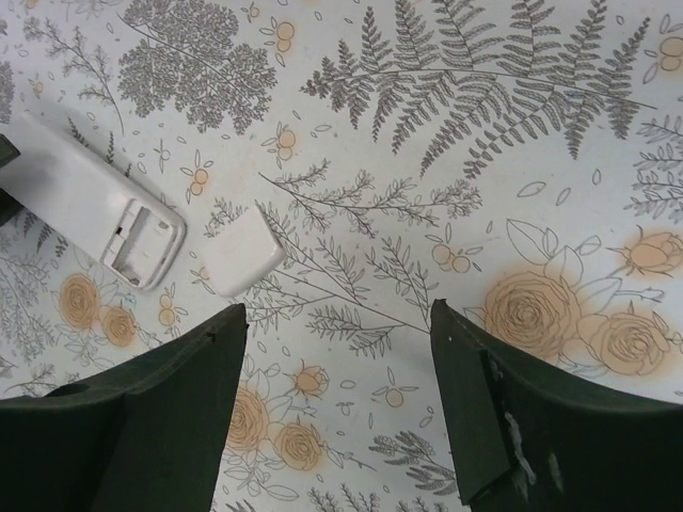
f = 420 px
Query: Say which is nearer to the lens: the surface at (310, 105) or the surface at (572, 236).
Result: The surface at (572, 236)
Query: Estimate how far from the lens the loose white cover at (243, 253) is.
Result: 237mm
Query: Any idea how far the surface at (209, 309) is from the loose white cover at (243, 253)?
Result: 45mm
